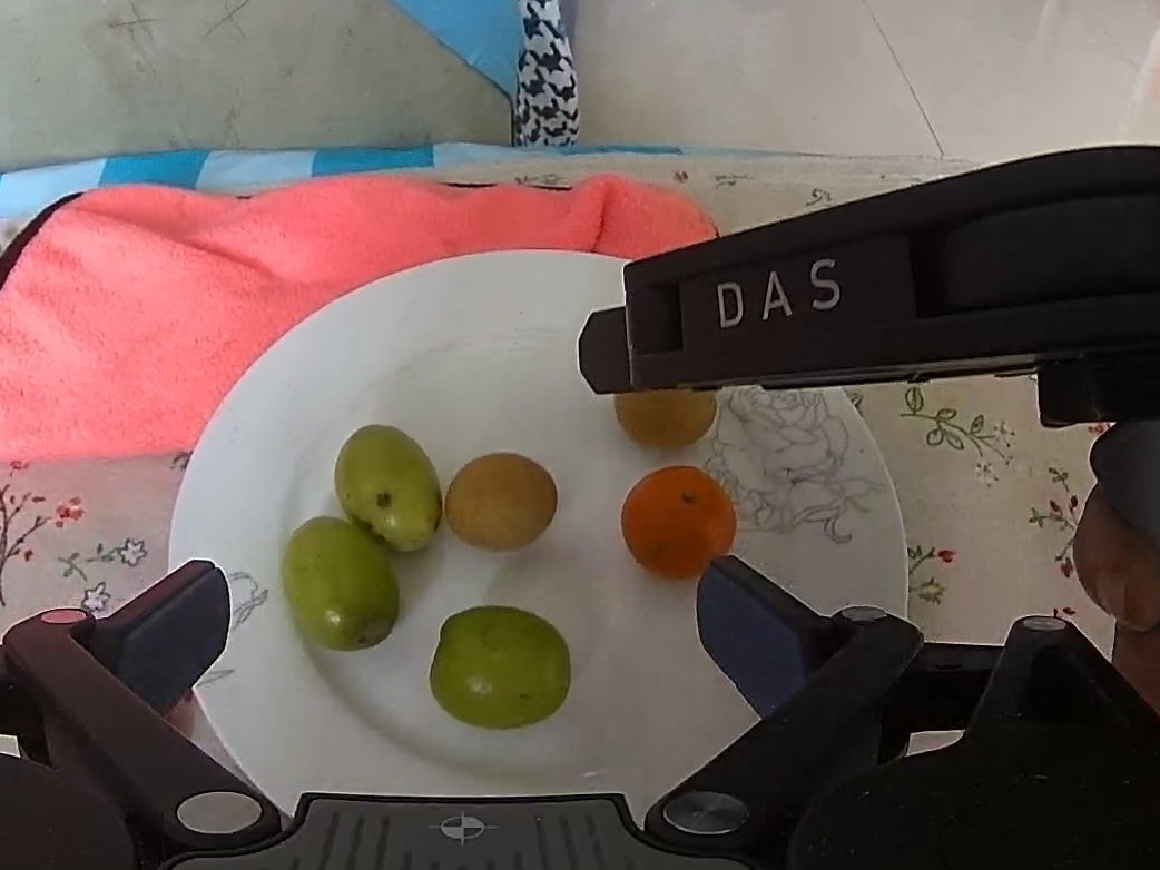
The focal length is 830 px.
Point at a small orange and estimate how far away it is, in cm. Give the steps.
Location: (677, 517)
Opposite edges: (633, 556), (719, 487)
Size in pixels = √((719 − 633)² + (556 − 487)²) = 110 px
Actual size ≈ 2.8 cm
Depth = focal length × actual size ÷ size in pixels = 830 × 2.8 ÷ 110 = 21.1 cm
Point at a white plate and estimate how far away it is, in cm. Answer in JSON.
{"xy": [461, 352], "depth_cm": 26.6}
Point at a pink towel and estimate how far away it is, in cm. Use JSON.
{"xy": [120, 317], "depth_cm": 26.4}
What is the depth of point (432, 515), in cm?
21.1
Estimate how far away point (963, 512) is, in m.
0.228
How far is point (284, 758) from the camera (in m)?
0.178
